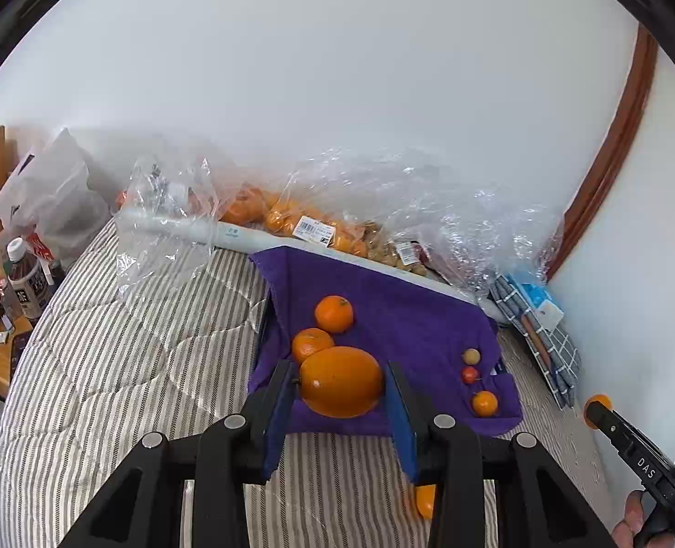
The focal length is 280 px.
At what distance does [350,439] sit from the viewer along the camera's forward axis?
227 mm

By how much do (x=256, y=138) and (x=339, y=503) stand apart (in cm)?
49.5

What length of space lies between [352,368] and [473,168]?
1.709 ft

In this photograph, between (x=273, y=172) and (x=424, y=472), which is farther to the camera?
(x=273, y=172)

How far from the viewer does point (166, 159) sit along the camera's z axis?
303mm

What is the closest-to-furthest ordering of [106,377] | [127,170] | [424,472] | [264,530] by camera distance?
[424,472] → [264,530] → [106,377] → [127,170]

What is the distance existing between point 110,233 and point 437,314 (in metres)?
0.495

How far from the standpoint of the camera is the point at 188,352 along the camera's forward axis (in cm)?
23.5

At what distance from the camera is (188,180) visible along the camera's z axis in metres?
0.280

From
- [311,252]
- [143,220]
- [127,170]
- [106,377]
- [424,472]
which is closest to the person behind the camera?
[424,472]

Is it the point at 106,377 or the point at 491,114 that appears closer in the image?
the point at 106,377

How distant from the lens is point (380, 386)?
0.359 feet

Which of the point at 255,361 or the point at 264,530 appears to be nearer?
the point at 264,530

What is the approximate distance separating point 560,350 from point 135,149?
94.8 cm

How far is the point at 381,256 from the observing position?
1.449 feet

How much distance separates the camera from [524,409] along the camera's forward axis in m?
0.326

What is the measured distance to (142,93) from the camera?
1.057 feet

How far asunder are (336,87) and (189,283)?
363 mm

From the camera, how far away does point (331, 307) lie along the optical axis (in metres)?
0.298

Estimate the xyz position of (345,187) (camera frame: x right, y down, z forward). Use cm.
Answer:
(1.3, -14.4, 44.9)

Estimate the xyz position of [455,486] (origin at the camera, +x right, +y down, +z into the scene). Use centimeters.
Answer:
(2.8, 4.9, 4.7)

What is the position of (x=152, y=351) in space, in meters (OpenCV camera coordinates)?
(-0.177, 0.071, 0.219)

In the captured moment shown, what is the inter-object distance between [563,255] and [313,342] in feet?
2.411
